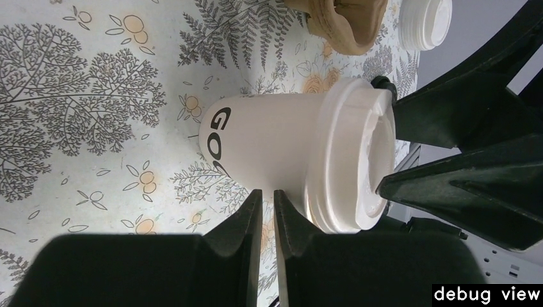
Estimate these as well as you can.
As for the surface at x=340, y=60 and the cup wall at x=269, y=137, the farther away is the surface at x=340, y=60.
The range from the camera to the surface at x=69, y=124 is 14.8 cm.
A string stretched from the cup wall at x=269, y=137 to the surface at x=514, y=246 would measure 14.0 cm.
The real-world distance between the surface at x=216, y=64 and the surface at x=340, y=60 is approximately 18.4 cm.
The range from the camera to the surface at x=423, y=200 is 14.8 cm.
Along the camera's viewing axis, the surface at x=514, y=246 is 14.0 cm out.
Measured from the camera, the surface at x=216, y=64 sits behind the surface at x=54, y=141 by 6.3 cm.
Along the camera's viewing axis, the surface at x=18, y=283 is 3.0 cm out.
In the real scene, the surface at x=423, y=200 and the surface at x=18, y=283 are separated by 16.1 cm, point to point.
